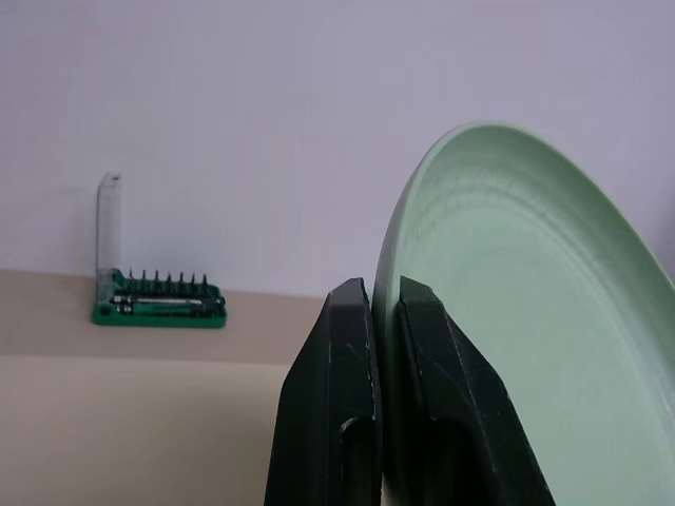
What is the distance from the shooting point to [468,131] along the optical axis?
14.7 cm

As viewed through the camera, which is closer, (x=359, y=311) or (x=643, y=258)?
(x=359, y=311)

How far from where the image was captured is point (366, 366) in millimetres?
65

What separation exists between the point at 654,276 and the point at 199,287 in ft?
1.73

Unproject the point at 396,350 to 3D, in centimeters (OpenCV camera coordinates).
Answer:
(1.0, 1.7, 7.5)

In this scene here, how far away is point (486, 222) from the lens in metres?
0.16

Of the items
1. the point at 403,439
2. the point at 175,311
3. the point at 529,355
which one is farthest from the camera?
the point at 175,311

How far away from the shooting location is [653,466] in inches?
6.87

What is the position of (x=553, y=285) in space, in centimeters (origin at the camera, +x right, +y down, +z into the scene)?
(9.2, 1.3, 18.0)

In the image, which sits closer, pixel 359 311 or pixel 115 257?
pixel 359 311

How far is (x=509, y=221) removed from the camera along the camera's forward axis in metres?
0.17

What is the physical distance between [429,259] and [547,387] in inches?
2.73

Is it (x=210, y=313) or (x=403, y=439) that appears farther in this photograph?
(x=210, y=313)

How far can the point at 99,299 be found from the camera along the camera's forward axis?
500 mm

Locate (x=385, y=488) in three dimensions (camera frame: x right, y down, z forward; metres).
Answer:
(0.008, 0.041, 0.072)

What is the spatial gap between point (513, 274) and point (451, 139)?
0.199 feet

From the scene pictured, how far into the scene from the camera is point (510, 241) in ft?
0.55

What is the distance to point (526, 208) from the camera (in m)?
0.18

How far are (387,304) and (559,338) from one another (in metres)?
0.12

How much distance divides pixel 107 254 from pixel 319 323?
56.4 cm

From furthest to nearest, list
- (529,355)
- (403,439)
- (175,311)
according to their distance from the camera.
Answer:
(175,311)
(529,355)
(403,439)

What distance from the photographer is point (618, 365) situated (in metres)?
0.19

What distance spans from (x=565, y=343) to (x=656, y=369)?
6.8 centimetres
